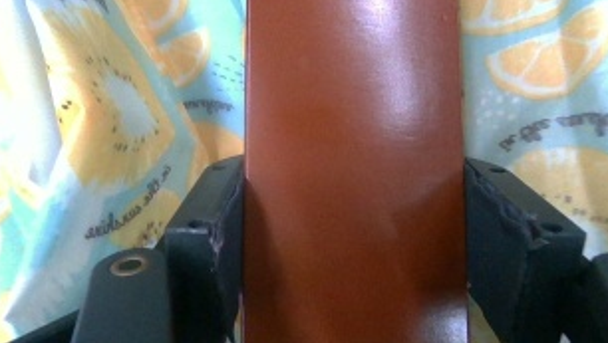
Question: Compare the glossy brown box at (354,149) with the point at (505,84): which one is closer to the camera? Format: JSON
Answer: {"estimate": "glossy brown box at (354,149)"}

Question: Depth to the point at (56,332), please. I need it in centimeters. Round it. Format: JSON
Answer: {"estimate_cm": 6}

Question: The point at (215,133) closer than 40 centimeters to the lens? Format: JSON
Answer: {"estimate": true}

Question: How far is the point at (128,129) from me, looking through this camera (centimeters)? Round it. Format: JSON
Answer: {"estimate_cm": 10}

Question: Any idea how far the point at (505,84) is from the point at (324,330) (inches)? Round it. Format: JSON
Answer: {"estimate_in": 3}

